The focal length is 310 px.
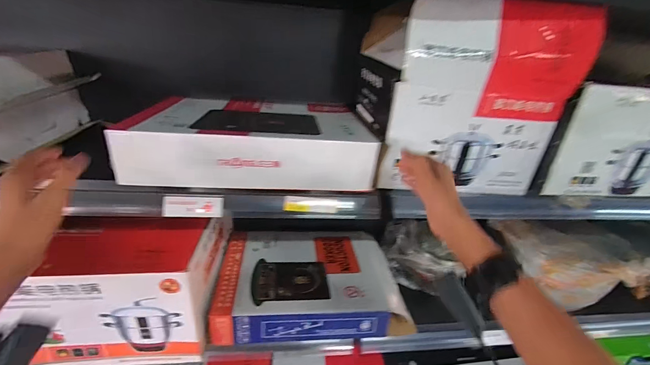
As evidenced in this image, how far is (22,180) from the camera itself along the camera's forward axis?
13.00 inches

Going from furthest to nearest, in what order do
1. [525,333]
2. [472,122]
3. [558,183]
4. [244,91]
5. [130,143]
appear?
[244,91] > [558,183] > [472,122] > [130,143] > [525,333]

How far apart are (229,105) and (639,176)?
2.997ft

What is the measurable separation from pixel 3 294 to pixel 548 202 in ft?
3.021

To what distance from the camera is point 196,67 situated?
0.953 m

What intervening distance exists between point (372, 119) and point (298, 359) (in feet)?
2.997

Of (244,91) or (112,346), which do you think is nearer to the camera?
(112,346)

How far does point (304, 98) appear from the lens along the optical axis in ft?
3.393

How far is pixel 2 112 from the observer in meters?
0.556

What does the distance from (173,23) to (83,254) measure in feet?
2.148

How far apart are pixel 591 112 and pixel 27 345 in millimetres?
857

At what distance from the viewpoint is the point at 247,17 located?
92.1cm

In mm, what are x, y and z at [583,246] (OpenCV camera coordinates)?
(685, 170, 824)

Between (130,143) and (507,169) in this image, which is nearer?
(130,143)

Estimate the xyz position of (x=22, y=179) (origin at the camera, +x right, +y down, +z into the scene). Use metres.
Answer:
(-0.322, -0.003, 0.331)

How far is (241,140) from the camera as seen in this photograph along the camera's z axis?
506 mm

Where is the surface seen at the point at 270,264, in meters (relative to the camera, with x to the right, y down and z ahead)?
(-0.147, 0.221, 0.836)

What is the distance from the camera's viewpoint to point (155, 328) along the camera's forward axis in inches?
24.45

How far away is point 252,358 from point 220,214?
53.4 cm

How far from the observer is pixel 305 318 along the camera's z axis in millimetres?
717

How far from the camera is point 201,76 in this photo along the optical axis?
966 mm

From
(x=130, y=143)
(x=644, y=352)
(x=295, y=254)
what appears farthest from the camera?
(x=644, y=352)

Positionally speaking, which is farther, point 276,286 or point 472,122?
point 276,286
